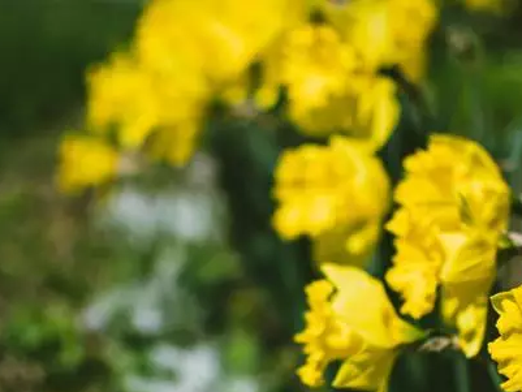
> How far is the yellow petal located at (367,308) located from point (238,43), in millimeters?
Around 212 millimeters
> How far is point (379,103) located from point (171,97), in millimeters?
Around 135 millimeters
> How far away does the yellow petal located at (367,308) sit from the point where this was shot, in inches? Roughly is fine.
Around 22 inches
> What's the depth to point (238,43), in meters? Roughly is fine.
Around 0.72 meters
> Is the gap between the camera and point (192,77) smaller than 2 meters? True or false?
True
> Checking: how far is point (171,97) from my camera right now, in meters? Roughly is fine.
Around 0.74 meters
